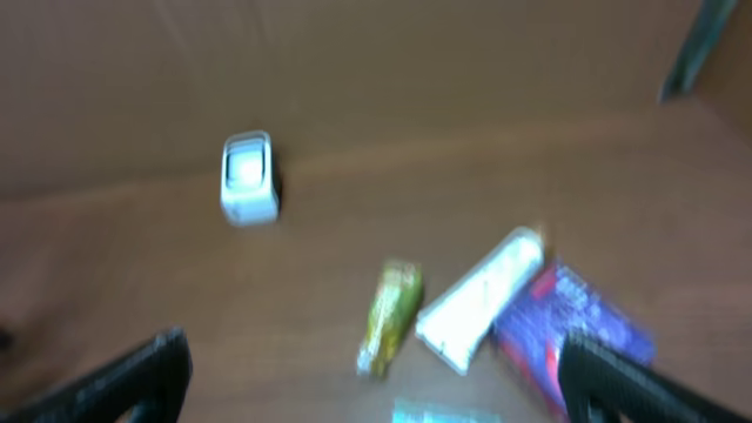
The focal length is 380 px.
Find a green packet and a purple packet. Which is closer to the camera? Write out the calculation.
Green packet: pixel (401, 283), depth ≈ 49.1 cm
Purple packet: pixel (557, 307), depth ≈ 42.8 cm
Depths: 42.8 < 49.1
Answer: purple packet
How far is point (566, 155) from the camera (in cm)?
64.8
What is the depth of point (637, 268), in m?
0.499
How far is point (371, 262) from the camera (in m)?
0.581
